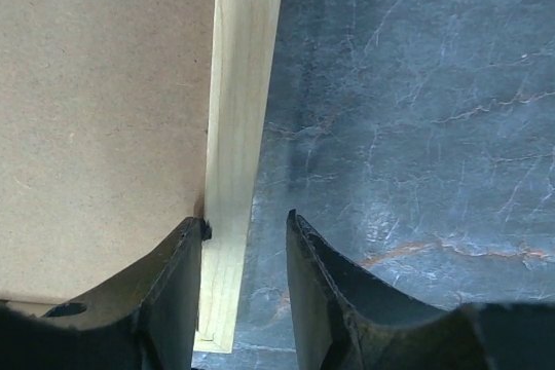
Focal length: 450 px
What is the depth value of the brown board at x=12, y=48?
12.0 cm
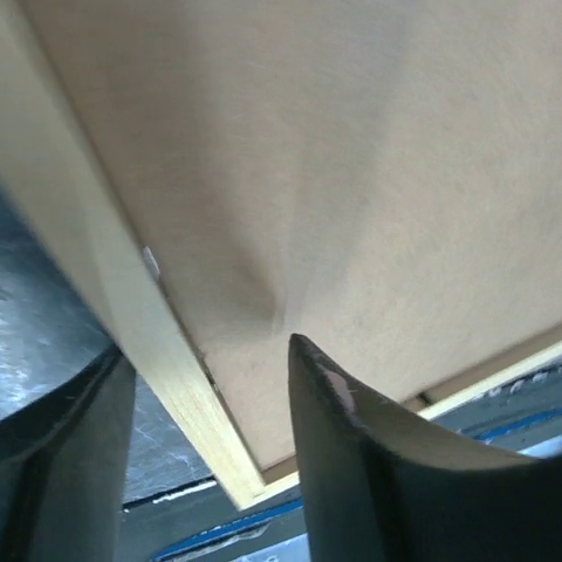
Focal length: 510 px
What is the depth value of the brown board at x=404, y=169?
12.7 cm
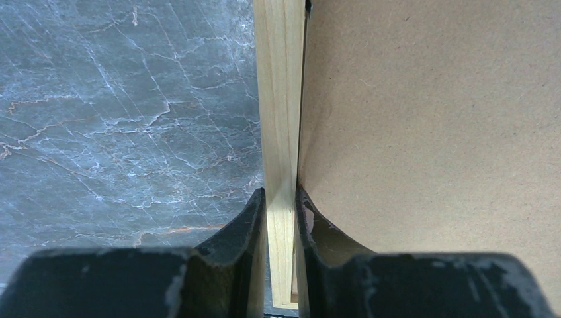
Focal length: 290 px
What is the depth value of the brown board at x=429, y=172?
13.1 cm
